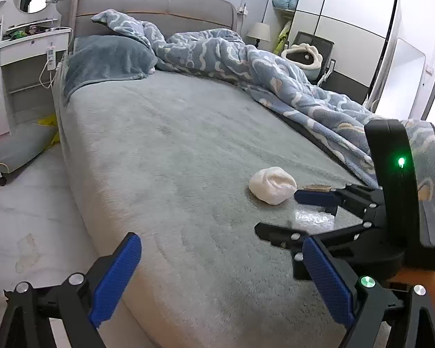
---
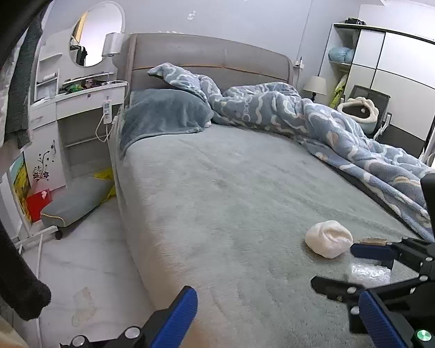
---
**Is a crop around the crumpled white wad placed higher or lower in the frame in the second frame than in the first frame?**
lower

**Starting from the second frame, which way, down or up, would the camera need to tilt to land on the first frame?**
down

